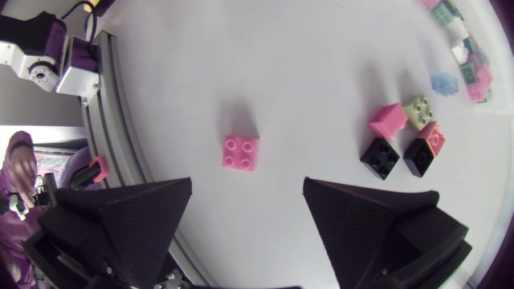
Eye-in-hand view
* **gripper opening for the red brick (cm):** 3
